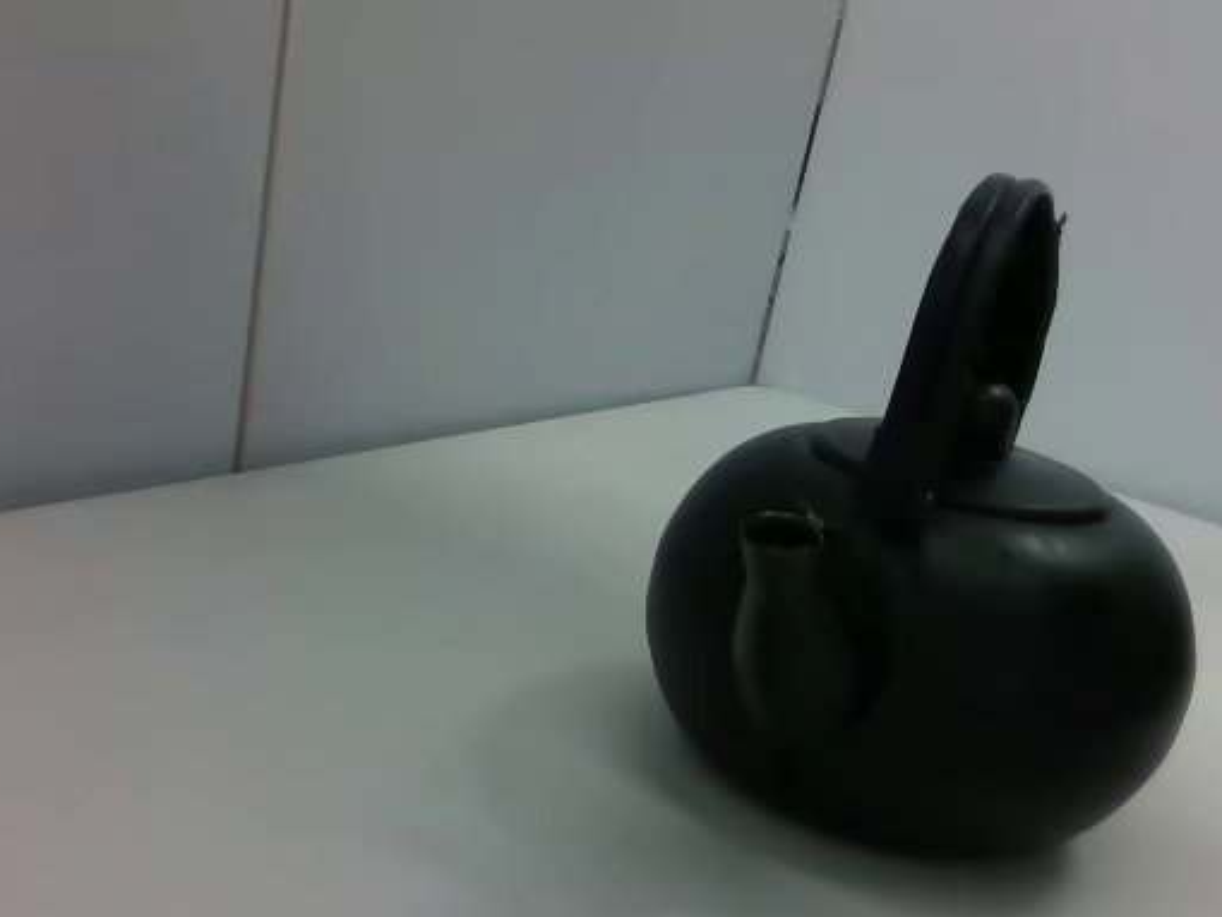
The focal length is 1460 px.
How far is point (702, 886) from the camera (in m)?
0.329
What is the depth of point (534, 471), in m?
0.609
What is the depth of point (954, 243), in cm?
32.8
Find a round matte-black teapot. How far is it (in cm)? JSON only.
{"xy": [920, 670], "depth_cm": 32.3}
